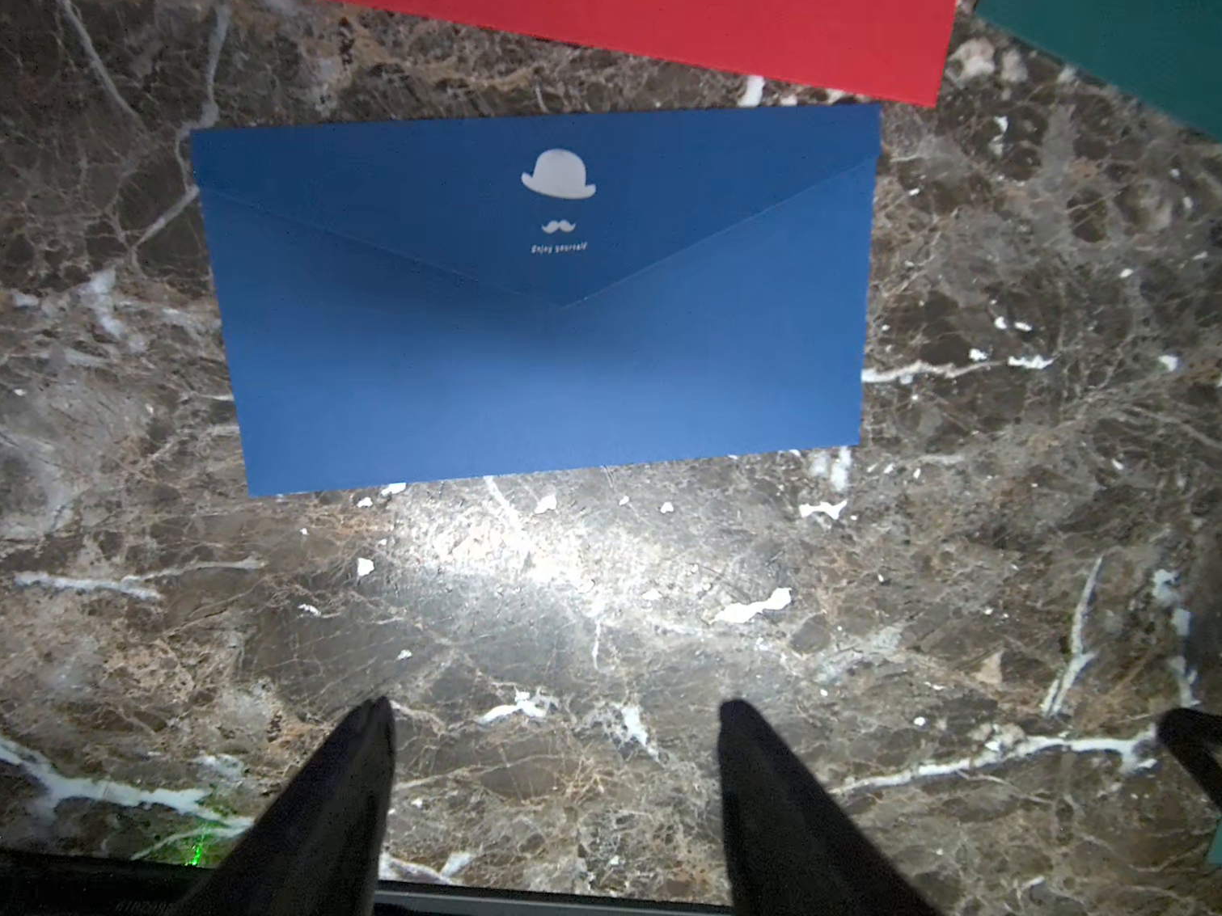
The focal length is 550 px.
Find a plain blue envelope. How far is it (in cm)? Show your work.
Pixel: (574, 291)
Edge pixels: (222, 313), (867, 282)
Size in pixels = sqrt((867 - 222)^2 + (313 - 282)^2) = 646 px
Real size: about 21.9 cm
Depth = focal length * real size / size in pixels = 550 * 21.9 / 646 = 18.6 cm
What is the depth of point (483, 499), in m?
0.20
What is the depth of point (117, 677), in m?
0.20
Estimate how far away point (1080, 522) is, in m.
0.22
